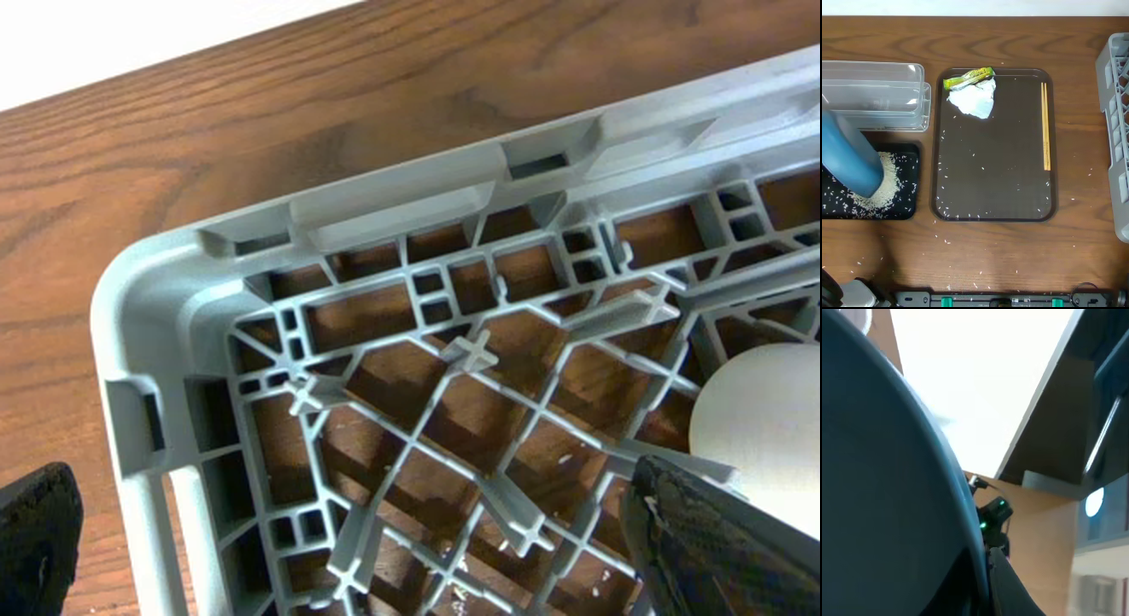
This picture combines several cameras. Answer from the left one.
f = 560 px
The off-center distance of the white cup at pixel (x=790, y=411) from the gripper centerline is 5.3 inches to the right.
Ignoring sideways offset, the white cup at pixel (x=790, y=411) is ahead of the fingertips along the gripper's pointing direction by 2.6 inches.
